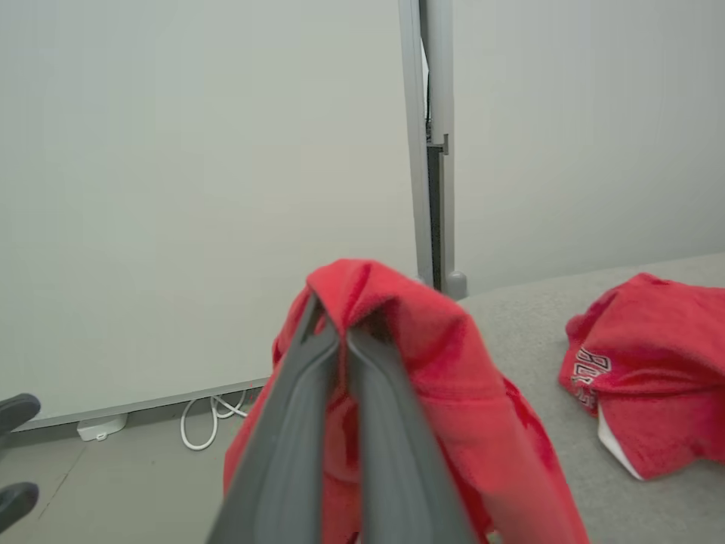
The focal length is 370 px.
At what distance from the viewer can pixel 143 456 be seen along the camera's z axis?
0.72 meters

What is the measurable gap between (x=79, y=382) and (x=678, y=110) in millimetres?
1233

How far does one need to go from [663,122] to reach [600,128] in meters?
0.12

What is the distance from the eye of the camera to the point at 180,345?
27.77 inches

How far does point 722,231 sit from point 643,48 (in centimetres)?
44.1

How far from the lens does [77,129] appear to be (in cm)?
52.5

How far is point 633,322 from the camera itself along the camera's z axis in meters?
0.24

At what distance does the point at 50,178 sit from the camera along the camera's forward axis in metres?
0.55

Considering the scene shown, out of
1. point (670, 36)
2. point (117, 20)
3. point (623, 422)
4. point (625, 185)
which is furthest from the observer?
point (625, 185)

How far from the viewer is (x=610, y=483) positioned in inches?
8.85

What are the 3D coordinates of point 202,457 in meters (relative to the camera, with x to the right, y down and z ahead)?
(-0.315, 0.364, 0.705)

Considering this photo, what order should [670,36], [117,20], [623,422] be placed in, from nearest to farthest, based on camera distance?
[623,422]
[117,20]
[670,36]

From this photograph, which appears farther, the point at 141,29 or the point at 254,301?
the point at 254,301

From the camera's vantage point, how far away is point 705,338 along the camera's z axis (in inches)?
7.82

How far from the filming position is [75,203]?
0.57 metres

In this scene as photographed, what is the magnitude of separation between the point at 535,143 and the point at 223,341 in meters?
0.68

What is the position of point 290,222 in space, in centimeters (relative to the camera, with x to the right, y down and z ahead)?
(-12.8, -8.7, 64.1)

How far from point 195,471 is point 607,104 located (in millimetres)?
986

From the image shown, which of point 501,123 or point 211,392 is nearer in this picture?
point 501,123

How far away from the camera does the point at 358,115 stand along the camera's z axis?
58.7 cm

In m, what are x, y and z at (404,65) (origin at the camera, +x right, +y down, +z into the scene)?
(0.064, -0.320, 0.568)

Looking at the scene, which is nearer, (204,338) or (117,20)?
(117,20)

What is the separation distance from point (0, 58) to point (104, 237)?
28.6 cm
